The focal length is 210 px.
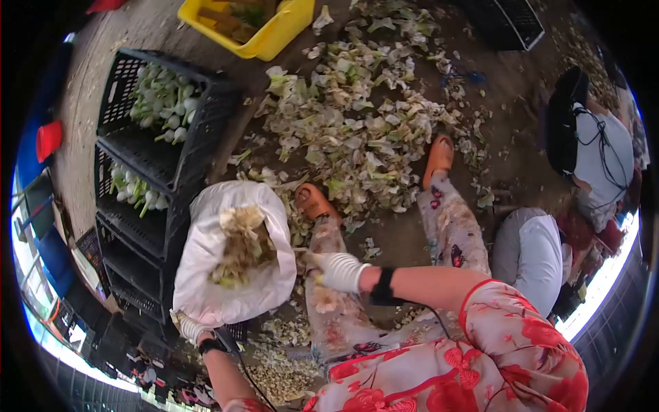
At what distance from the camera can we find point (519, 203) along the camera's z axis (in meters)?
0.981

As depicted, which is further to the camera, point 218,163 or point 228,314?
point 218,163

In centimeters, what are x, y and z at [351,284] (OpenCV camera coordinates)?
(3.0, 11.8, 36.3)

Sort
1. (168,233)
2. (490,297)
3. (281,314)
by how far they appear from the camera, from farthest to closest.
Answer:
(281,314)
(168,233)
(490,297)

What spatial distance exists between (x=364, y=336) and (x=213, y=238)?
1.416ft

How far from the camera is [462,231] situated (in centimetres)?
48.6

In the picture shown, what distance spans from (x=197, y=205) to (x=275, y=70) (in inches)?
19.69

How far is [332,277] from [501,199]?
1135mm

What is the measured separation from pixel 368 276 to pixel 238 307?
37.3cm

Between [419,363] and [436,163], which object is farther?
[436,163]

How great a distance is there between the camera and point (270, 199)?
637 mm

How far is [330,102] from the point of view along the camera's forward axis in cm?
61.1

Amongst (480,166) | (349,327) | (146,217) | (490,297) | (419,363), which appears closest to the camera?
(419,363)

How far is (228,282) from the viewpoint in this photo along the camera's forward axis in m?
0.632

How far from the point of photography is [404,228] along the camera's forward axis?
0.973 m

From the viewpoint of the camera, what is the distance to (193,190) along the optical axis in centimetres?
58.5

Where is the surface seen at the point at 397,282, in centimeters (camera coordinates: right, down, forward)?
(10.5, 10.6, 32.9)

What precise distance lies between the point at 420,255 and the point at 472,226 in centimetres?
65.2

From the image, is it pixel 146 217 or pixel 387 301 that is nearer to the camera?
pixel 387 301

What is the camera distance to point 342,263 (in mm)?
387

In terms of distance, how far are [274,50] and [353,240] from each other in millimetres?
836

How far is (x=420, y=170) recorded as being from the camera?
80.7 centimetres

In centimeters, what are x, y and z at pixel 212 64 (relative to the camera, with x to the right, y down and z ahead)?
(-39.1, -49.3, 45.4)
